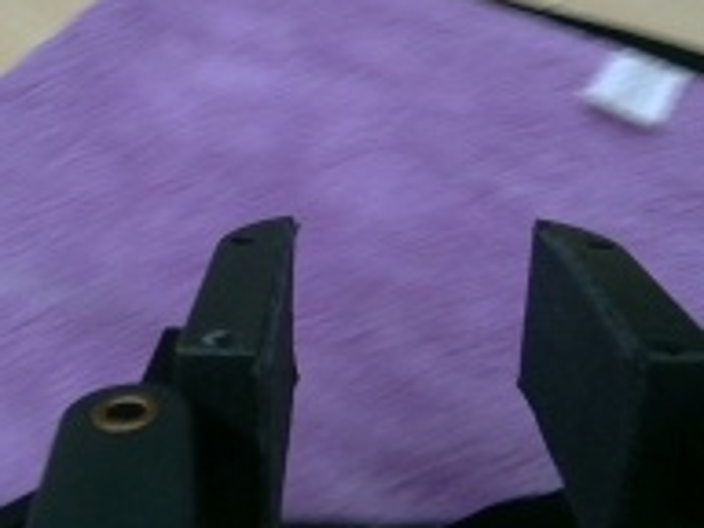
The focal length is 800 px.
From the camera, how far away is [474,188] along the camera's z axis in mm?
208

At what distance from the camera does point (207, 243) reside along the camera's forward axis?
19.6 centimetres

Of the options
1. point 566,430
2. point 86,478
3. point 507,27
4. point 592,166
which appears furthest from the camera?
point 507,27

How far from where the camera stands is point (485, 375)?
7.05 inches

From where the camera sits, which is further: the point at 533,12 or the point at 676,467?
the point at 533,12

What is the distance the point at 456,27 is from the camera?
9.20 inches

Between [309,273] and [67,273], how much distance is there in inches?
2.29

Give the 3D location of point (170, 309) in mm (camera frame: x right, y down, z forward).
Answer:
(-42, 11, 185)

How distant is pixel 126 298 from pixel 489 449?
89 millimetres

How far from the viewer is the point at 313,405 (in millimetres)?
171

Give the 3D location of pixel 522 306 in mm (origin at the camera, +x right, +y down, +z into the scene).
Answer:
(40, 10, 191)

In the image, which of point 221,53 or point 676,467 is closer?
point 676,467

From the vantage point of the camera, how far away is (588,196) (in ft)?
0.678

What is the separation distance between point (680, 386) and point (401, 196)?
0.137 m

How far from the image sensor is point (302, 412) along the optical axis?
16.9 centimetres

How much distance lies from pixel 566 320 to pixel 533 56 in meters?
0.155

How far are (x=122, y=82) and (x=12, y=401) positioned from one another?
0.093 m

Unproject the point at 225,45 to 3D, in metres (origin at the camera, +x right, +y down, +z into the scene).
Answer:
(-0.037, -0.063, 0.226)

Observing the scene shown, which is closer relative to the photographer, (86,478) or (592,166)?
(86,478)

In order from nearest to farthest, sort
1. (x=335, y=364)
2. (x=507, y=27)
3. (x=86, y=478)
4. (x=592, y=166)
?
(x=86, y=478), (x=335, y=364), (x=592, y=166), (x=507, y=27)

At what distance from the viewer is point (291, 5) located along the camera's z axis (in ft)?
0.772

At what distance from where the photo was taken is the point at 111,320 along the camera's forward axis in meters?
0.183

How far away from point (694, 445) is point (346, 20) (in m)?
0.186
